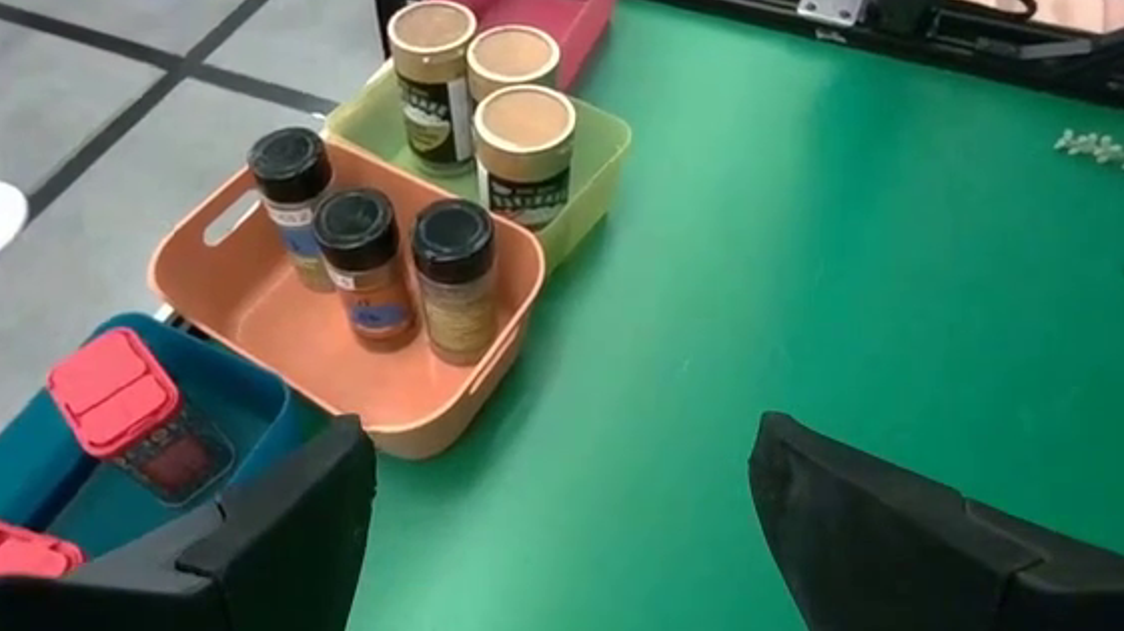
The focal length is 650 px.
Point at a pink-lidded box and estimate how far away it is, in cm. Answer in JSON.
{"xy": [141, 429], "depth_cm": 31.2}
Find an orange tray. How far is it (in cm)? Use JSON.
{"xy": [225, 281], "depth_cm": 42.0}
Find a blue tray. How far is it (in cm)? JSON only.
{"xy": [35, 483], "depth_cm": 34.9}
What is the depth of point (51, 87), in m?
1.967
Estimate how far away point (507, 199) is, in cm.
39.2
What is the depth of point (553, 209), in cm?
40.3
